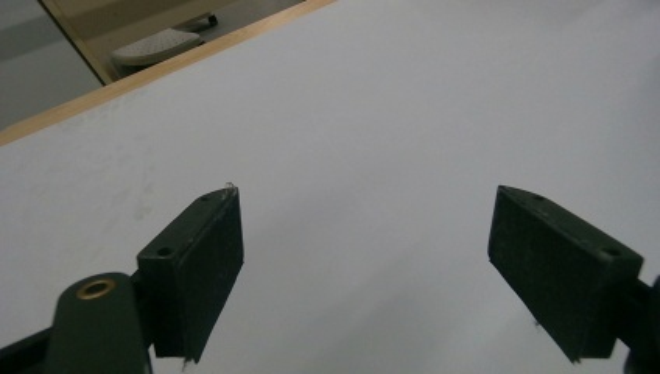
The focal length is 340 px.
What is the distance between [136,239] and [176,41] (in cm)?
172.8

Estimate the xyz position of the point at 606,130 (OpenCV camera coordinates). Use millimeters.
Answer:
(177, -37, 215)

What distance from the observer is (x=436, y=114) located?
0.25m

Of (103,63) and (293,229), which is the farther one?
(103,63)

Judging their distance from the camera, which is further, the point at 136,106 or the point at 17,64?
the point at 17,64

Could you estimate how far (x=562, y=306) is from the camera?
75 millimetres

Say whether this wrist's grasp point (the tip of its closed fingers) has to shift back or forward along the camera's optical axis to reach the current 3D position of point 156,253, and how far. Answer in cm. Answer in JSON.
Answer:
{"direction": "back", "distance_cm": 4.6}

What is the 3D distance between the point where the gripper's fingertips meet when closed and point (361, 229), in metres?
0.08

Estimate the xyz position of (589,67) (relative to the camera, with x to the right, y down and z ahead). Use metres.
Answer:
(0.200, -0.092, 0.259)

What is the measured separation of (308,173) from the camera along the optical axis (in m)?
0.23

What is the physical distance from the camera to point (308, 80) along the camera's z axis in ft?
1.01

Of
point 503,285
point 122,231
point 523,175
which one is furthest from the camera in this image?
point 122,231

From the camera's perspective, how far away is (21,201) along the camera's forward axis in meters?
0.26

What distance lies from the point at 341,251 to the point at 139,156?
19.2 centimetres

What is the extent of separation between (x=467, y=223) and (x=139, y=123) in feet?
0.94

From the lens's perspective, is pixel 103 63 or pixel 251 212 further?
pixel 103 63

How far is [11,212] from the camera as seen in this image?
0.828ft

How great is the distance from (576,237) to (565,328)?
2.0 centimetres

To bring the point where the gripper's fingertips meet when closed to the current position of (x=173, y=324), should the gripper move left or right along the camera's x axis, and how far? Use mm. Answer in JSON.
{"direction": "left", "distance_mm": 42}

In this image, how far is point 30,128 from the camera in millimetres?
367

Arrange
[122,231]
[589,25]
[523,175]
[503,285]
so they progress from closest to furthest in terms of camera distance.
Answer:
[503,285], [523,175], [122,231], [589,25]

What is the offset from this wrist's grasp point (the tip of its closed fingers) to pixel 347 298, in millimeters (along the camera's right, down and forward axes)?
(-1, 48, 56)

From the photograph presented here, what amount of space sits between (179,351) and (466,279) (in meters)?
0.14

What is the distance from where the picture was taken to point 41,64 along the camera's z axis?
1073mm

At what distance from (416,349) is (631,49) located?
0.966 feet

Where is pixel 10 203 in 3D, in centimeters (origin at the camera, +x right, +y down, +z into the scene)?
(-24.8, 1.2, 26.0)

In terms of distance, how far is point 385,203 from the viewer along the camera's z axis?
205 mm
